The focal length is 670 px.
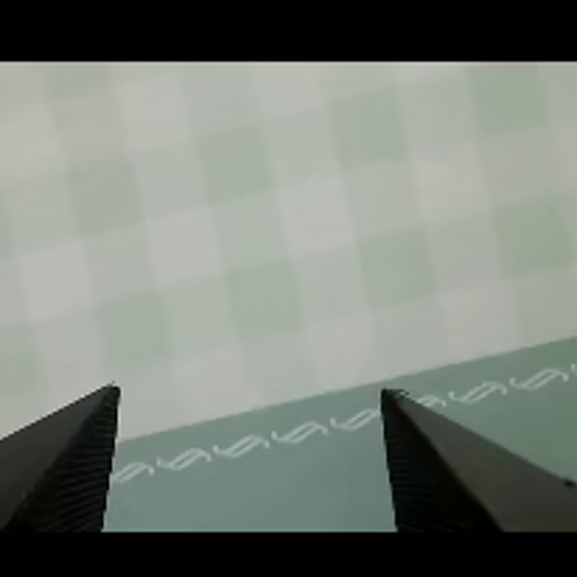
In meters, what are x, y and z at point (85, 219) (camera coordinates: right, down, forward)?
(-0.117, -0.040, 0.384)

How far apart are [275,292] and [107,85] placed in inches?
5.95

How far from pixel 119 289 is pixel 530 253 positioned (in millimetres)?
233

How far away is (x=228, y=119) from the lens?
0.381 m

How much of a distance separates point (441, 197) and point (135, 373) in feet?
0.657

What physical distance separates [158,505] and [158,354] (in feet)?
0.290

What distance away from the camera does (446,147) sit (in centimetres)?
38.0

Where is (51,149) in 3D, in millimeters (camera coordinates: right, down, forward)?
(-135, -80, 382)

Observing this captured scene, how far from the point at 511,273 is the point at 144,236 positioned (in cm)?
20.8

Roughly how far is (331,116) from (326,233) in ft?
0.215

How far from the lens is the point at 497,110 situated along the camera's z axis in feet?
1.244

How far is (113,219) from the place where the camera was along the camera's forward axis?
15.10 inches

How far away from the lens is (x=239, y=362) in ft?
1.264

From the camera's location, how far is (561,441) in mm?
383

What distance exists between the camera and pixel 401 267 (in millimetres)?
383

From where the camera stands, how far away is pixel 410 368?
38.4 centimetres

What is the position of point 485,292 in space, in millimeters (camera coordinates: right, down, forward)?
(111, 2, 383)

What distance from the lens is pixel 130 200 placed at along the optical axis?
383 millimetres
